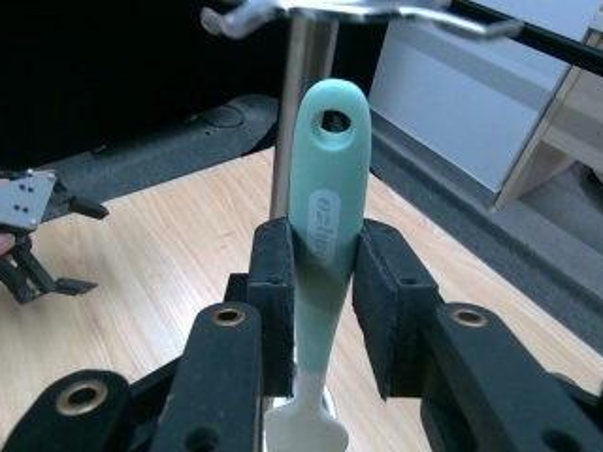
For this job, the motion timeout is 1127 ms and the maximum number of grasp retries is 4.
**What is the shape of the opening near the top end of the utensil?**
The opening is rounded, roughly an oval.

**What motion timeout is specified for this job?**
1127 ms

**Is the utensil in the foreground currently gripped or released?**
The utensil is gripped between the two black jaws.

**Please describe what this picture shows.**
A black gripper holds a utensil with a teal handle in front of a metal stand with hooks on a light wooden table, while part of another gripper is visible at the left.

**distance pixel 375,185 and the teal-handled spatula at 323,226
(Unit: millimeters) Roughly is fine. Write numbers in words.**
six hundred two millimetres

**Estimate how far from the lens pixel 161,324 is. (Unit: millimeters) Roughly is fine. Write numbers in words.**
four hundred sixty-five millimetres

